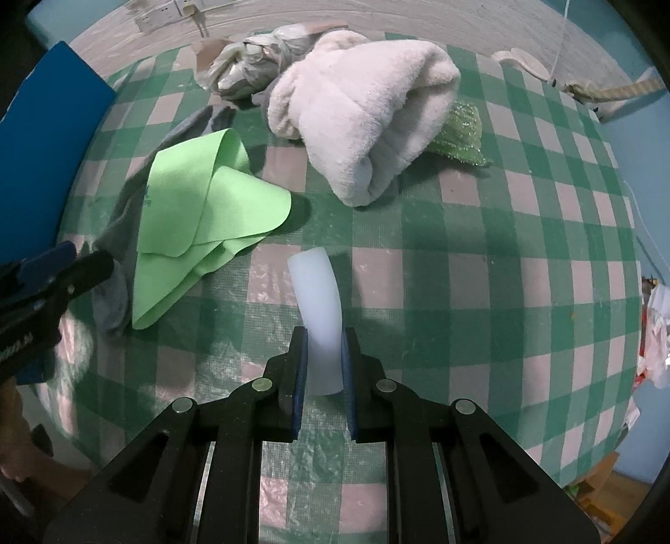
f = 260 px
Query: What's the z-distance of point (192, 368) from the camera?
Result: About 133 millimetres.
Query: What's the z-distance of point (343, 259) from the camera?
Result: About 151 millimetres.
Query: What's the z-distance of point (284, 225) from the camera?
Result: About 153 millimetres.
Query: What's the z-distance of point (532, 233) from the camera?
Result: About 153 millimetres.
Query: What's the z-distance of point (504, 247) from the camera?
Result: About 152 millimetres.
